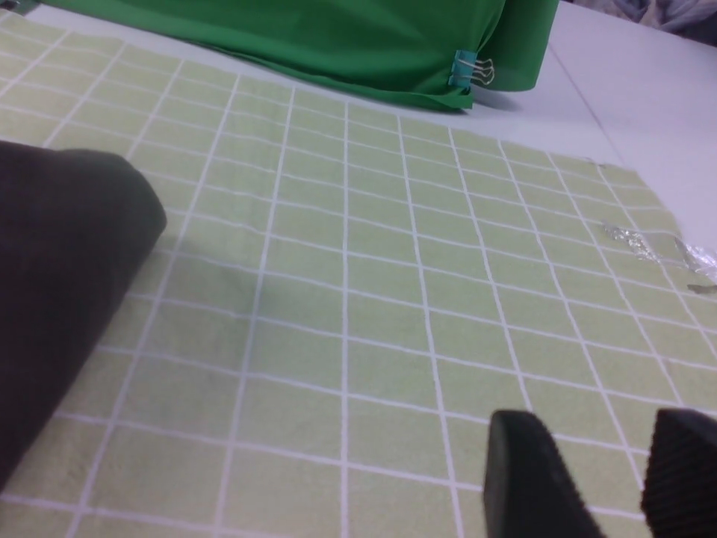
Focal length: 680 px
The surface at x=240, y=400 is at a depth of 29.5 cm.
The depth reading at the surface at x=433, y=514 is 27.3 cm.
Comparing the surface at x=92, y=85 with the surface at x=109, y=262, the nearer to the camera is the surface at x=109, y=262.
